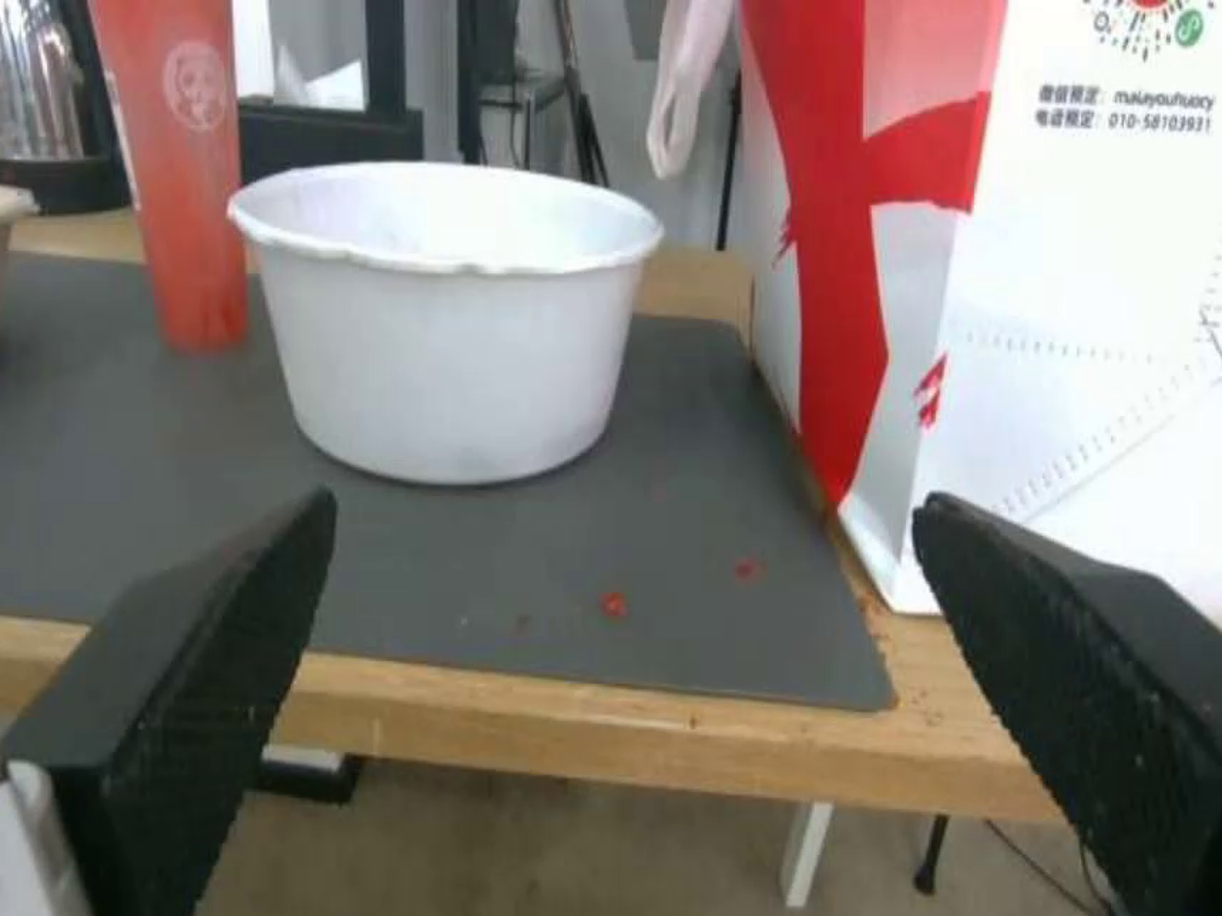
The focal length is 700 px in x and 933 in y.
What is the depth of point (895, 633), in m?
0.293
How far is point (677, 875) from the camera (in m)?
1.224
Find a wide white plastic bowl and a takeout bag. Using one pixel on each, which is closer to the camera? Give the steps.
Wide white plastic bowl: at (452, 301), depth ≈ 30.5 cm
Takeout bag: at (993, 197), depth ≈ 25.0 cm
Depths: 25.0 < 30.5
Closer to the camera: takeout bag
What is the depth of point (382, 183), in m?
0.479
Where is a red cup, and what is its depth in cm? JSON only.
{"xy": [163, 47], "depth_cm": 40.3}
